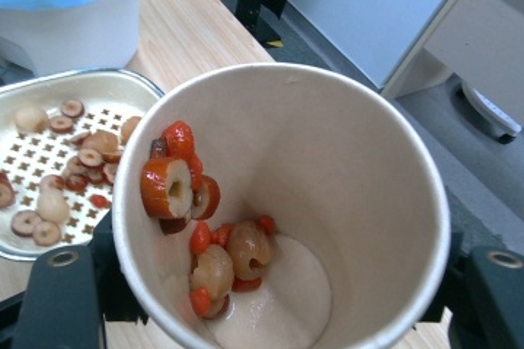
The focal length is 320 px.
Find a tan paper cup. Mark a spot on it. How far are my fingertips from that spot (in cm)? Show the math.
Where the fingertips would meet: at (259, 192), depth ≈ 11.2 cm
Tan paper cup: at (313, 154), depth ≈ 11.8 cm
Ahead = object depth − fingertip depth = 11.8 − 11.2 = 0.6 cm
Right of the fingertips ≈ 2.1 cm
Down from the fingertips ≈ -1.4 cm
Total distance = √(ahead² + right² + down²) = √(0.6² + 2.1² + (-1.4)²) = 2.6 cm
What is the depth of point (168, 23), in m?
0.534
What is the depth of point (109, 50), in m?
0.386
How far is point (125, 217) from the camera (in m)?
0.068
